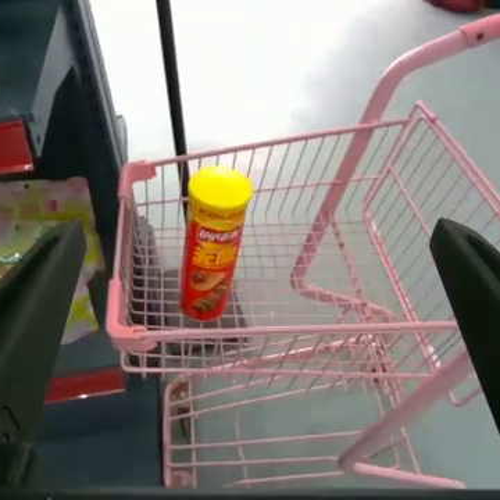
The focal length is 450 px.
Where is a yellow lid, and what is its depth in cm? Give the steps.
Pixel: (221, 188)
Opposite edges: (191, 184), (251, 192)
Size in pixels = sqrt((251 - 191)**2 + (192 - 184)**2) = 61 px
Actual size ~ 6.5 cm
Depth = focal length * actual size / size in pixels = 450 * 6.5 / 61 = 48.0 cm
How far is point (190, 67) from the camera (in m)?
2.29
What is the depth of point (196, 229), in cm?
50.2
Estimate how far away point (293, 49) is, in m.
2.42
